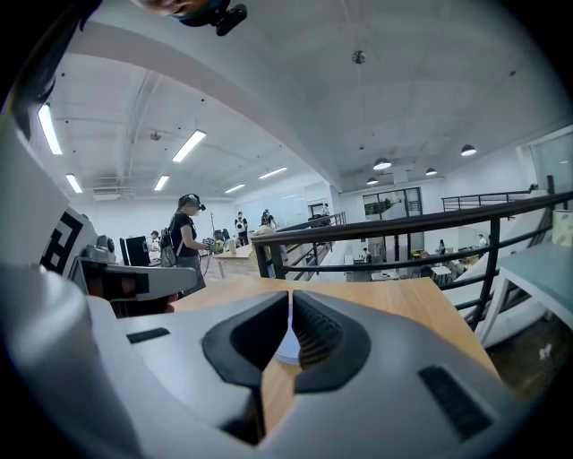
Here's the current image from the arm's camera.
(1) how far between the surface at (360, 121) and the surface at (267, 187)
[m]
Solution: 4.21 m
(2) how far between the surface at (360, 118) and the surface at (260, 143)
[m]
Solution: 2.93 m
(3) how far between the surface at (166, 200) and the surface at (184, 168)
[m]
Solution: 2.00 m
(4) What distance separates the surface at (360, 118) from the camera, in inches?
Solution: 104 in
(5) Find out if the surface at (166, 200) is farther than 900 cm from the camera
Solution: No
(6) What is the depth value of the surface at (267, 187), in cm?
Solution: 569 cm
